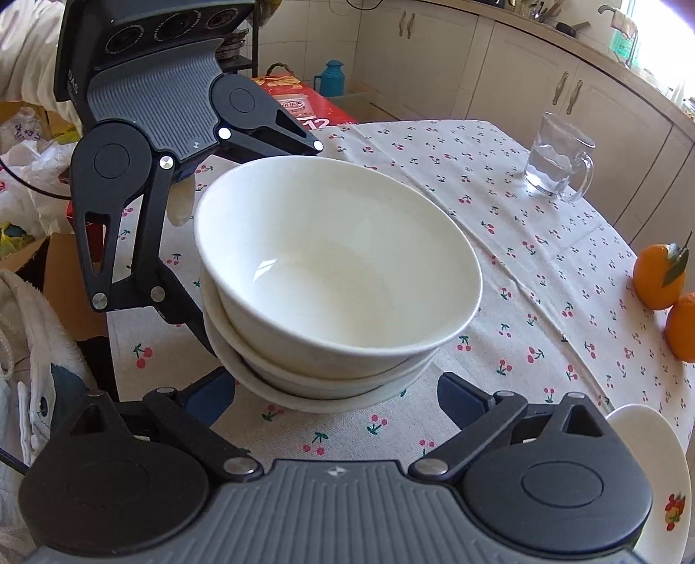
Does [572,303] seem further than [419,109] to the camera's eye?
No

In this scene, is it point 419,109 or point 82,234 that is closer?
point 82,234

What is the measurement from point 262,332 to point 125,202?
0.313ft

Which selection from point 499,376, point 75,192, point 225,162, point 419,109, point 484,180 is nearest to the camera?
point 75,192

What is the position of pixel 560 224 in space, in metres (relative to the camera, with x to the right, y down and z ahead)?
(0.268, -0.088, 0.312)

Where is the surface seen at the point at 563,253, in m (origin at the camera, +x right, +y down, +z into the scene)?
(0.243, -0.049, 0.282)

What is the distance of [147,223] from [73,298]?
46.7 cm

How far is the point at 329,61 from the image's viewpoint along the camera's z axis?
1.31m

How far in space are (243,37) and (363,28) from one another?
730mm

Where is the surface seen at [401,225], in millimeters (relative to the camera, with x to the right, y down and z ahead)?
(30, -34, 147)

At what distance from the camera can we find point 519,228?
291 mm

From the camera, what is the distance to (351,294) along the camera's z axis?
15.5cm

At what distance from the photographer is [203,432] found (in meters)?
0.07

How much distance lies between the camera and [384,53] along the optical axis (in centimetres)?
131.3

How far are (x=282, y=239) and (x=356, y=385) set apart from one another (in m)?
0.08

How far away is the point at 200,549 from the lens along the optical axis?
0.107ft

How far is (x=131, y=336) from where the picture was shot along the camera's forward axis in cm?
17.7

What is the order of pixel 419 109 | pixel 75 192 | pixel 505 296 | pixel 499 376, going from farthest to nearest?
pixel 419 109 → pixel 505 296 → pixel 499 376 → pixel 75 192

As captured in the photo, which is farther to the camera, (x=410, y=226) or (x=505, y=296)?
(x=505, y=296)

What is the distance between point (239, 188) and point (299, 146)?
8.3cm

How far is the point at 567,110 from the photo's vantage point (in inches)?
29.31

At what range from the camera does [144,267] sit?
12.4 centimetres

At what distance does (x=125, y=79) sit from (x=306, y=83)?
1.76 metres
